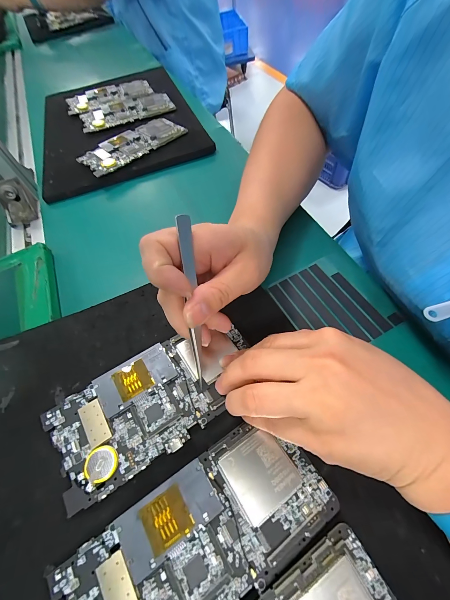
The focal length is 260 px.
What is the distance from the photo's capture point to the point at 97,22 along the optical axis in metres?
0.79

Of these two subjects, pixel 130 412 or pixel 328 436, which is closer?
pixel 328 436

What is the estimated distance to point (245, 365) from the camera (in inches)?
6.33

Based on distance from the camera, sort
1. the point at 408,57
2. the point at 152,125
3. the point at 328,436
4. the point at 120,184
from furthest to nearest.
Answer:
the point at 152,125, the point at 120,184, the point at 408,57, the point at 328,436

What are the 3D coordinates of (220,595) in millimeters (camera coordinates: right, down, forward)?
(-2, 159, 138)

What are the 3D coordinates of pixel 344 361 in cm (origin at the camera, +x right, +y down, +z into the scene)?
(6.5, 3.3, 13.9)

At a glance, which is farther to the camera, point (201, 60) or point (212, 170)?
point (201, 60)

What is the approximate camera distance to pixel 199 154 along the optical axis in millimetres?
374

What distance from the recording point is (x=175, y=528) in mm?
151

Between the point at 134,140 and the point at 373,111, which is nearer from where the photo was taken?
the point at 373,111

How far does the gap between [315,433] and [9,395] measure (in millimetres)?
220

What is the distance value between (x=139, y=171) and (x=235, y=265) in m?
0.28

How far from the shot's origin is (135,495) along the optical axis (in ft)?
0.53

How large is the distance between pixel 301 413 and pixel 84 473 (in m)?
0.14

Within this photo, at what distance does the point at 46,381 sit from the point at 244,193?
9.61 inches

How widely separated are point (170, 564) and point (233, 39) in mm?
2519

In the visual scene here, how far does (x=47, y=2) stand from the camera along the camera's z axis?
73.1 centimetres

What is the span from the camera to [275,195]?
256 mm

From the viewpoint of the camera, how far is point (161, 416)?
186 mm

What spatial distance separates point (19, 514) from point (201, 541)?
0.363ft

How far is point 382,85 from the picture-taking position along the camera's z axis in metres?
0.19

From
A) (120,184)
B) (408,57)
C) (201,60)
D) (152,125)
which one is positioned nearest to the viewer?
(408,57)

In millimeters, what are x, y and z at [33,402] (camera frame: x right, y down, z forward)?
(-145, 77, 195)
